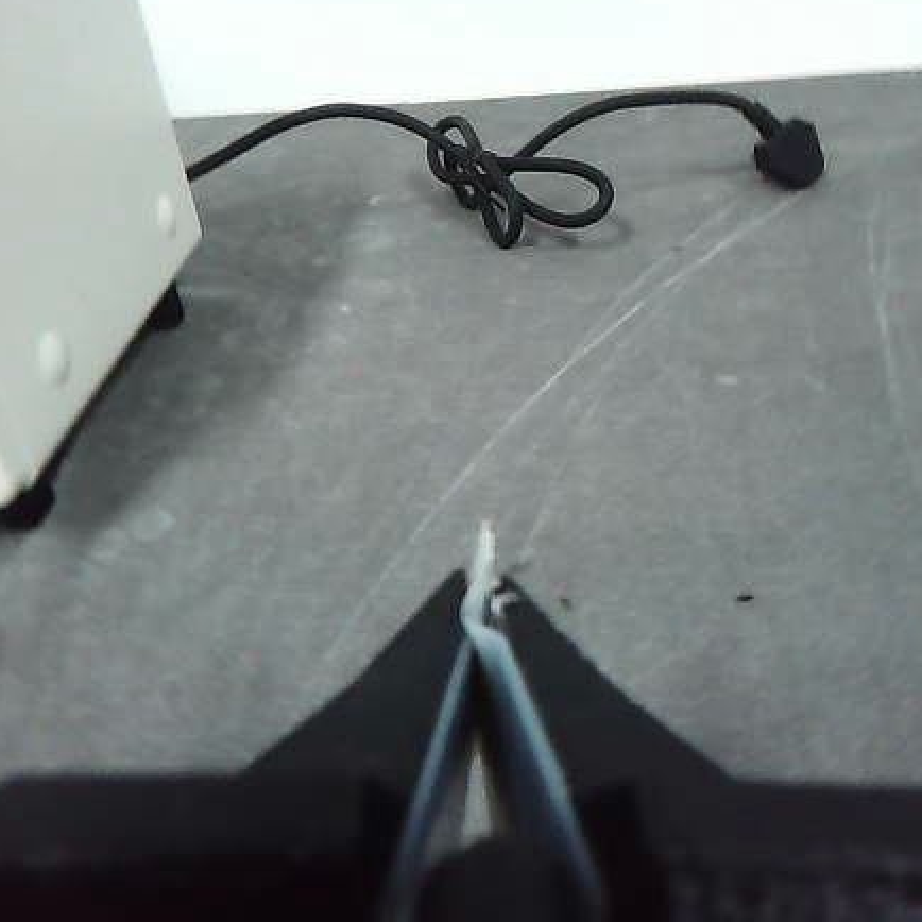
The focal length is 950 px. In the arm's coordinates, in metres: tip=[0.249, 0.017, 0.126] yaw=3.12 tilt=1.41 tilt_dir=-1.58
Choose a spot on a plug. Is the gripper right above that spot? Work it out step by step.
Plug: at (789, 158)
Going straight down, the gripper lands: below the picture
Gap right in the picture: about 0.158 m
Gap up in the picture: about 0.402 m
Picture right, in the arm's axes = (cos(yaw), sin(yaw)) = (cos(3.12), sin(3.12)) = (-1.000, 0.022)
Picture up, in the arm's axes = (-sin(yaw), cos(yaw)) = (-0.022, -1.000)
Move = gap right * picture right + gap up * picture up = 0.158 * (-1.000, 0.022) + 0.402 * (-0.022, -1.000) = (-0.167, -0.399) m
Goal = tip + move = (0.249, 0.017) + (-0.167, -0.399) = (0.082, -0.382) m
Length of the move = sqrt((-0.167)^2 + (-0.399)^2) = 0.433 m
Lined up (within 0.02 m)? 0.433 >= 0.02, so no
